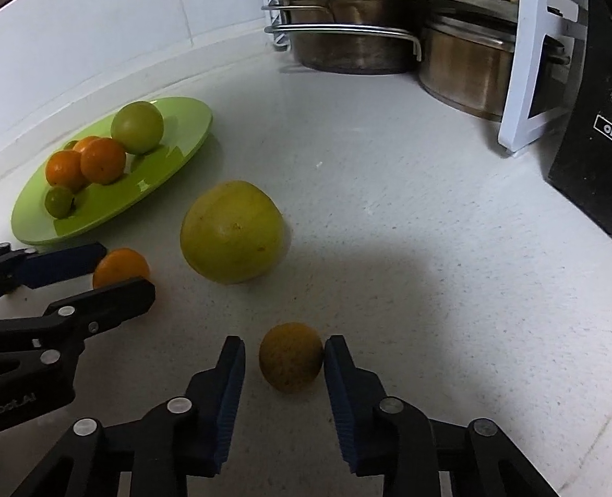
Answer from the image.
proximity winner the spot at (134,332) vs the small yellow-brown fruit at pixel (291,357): small yellow-brown fruit at pixel (291,357)
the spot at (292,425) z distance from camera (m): 0.117
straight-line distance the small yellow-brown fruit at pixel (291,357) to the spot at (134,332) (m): 0.093
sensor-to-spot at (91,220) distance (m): 0.185
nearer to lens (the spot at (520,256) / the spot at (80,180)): spot at (520,256)
